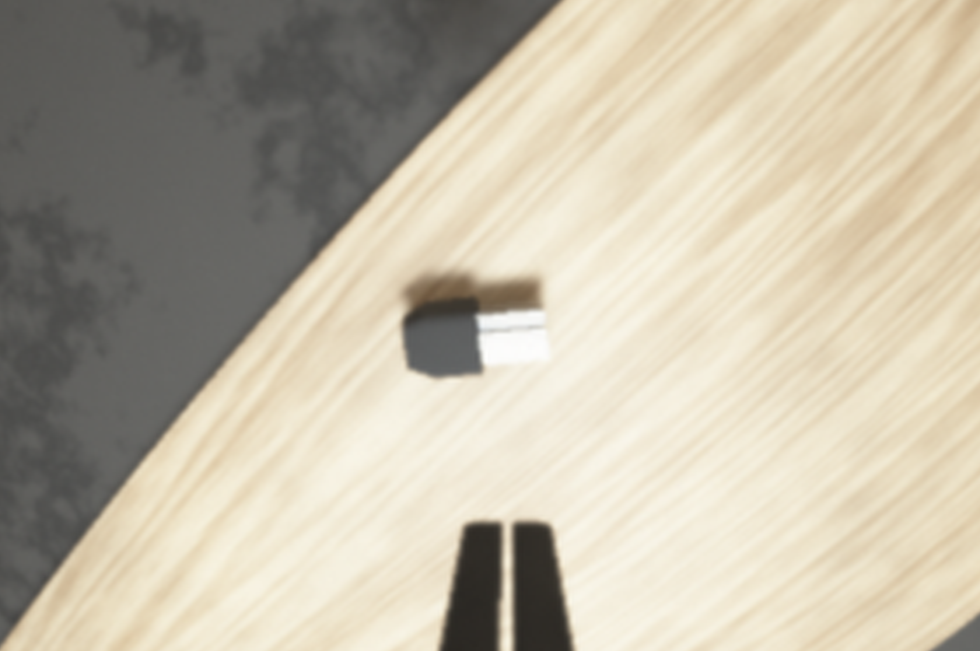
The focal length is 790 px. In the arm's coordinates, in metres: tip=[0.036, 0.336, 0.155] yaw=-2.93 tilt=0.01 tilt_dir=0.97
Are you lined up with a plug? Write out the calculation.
Plug: pixel (470, 337)
Spot straight below the gripper: (510, 314)
Error right in the image ≈ -0.009 m
Error up in the image ≈ -0.005 m
Image right, in the arm's axes = (cos(yaw), sin(yaw)) = (cos(-2.93), sin(-2.93)) = (-0.978, -0.210)
Image up, in the arm's axes = (-sin(yaw), cos(yaw)) = (0.210, -0.978)
Move = error right * image right + error up * image up = -0.009 * (-0.978, -0.210) + (-0.005) * (0.210, -0.978) = (0.008, 0.007) m
Target = tip + move = (0.036, 0.336) + (0.008, 0.007) = (0.044, 0.343) m
Length of the move = sqrt(0.008^2 + 0.007^2) = 0.011 m
Lined up (within 0.02 m)? 0.011 < 0.02, so yes
